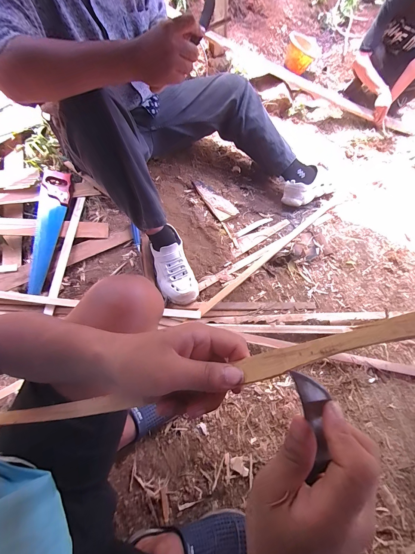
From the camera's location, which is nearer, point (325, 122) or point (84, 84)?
point (84, 84)

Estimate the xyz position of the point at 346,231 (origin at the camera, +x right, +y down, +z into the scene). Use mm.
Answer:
(496, -160, 940)

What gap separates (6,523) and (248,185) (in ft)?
3.461

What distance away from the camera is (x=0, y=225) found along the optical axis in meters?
0.825

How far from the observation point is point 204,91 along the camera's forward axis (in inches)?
36.32

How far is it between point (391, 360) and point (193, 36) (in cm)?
88.5

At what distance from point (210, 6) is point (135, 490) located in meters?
0.995

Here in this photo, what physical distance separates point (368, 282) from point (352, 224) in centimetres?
25.3

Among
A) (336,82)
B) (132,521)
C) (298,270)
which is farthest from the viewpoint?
(336,82)

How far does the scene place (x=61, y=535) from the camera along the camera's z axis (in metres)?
0.322

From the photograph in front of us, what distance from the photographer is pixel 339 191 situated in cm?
107.4

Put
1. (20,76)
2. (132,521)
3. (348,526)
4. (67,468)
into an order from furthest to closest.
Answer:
(132,521) > (20,76) > (67,468) > (348,526)

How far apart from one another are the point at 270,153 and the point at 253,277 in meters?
0.529

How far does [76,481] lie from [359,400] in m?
0.650

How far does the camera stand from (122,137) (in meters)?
0.624

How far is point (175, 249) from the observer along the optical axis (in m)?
0.766

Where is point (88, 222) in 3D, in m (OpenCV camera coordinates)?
(-0.404, -0.184, 0.899)

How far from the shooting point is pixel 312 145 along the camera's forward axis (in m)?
1.509

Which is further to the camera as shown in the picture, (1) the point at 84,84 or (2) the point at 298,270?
(2) the point at 298,270

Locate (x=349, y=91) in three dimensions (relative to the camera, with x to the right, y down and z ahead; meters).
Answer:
(1.096, -1.434, 2.040)

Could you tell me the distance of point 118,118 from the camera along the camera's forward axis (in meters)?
0.586

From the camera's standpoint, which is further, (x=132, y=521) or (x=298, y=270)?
(x=298, y=270)

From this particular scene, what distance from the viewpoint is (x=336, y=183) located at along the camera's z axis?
1.063 metres
